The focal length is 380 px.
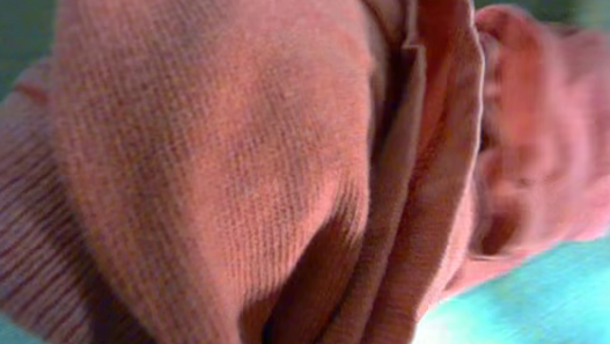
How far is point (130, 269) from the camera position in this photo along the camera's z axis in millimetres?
74

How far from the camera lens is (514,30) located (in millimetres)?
232

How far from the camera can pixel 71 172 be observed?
0.234ft

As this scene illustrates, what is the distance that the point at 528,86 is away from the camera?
9.10 inches

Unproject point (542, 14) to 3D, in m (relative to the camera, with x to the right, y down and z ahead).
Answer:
(0.183, -0.121, 0.286)

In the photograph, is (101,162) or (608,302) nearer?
(101,162)

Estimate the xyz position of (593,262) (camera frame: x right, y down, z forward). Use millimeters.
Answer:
(275, 86, 361)

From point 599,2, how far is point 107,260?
412 mm

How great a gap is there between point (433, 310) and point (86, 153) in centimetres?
26.1

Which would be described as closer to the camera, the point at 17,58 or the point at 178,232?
the point at 178,232

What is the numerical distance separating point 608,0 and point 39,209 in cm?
43.2

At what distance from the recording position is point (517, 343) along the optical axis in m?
0.323

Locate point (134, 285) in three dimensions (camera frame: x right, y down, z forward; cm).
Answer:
(-3.4, 2.2, 7.4)

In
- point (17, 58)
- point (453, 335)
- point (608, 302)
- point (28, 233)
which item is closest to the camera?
point (28, 233)

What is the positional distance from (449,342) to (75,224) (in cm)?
28.5

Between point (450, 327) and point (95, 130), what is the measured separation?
0.935 ft

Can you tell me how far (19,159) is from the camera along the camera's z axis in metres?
0.071

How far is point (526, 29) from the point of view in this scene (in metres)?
0.232

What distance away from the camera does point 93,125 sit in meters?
0.073

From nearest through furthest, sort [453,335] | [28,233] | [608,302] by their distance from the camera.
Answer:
[28,233] < [453,335] < [608,302]

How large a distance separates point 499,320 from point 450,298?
0.213 feet

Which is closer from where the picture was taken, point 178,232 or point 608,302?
point 178,232

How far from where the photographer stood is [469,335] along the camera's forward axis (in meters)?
0.293
